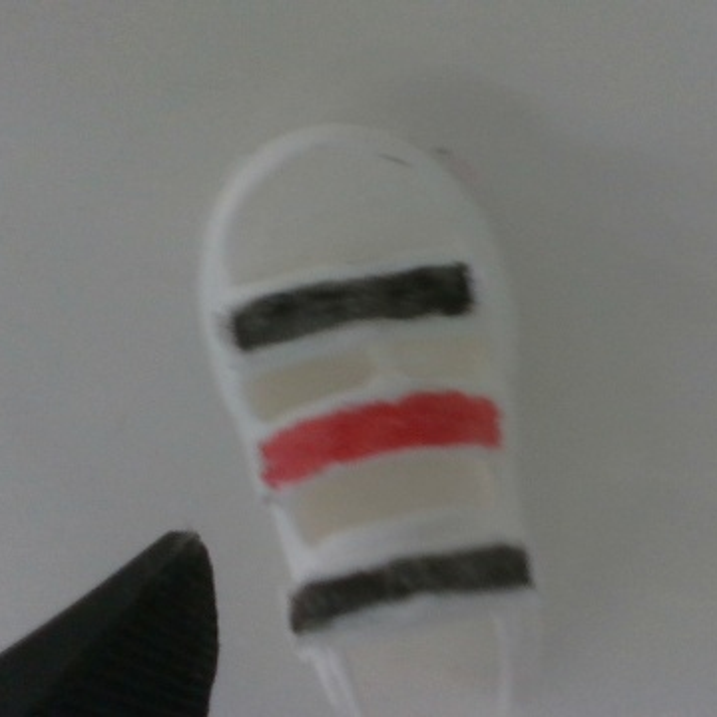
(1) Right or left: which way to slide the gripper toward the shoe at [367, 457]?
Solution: left
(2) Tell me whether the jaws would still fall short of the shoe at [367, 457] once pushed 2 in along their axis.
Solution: nope
